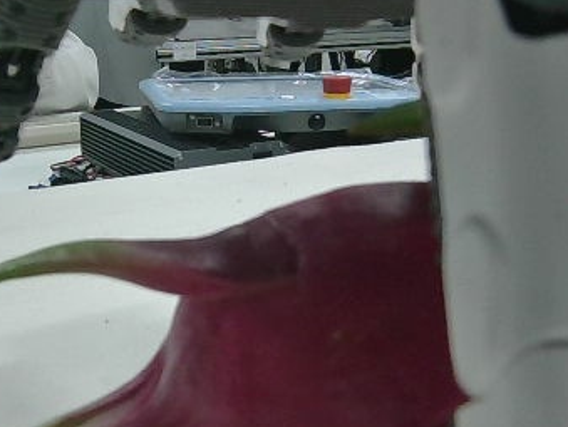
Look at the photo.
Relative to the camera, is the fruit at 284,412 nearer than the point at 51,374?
yes

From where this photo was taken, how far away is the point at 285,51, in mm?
Approximately 177 mm.

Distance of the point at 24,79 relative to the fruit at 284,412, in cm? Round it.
Around 10 cm.

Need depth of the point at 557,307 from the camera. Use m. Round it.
Estimated at 0.07 m.

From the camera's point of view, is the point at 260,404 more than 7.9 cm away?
yes

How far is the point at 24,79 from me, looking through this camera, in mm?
It's roughly 174 mm from the lens.

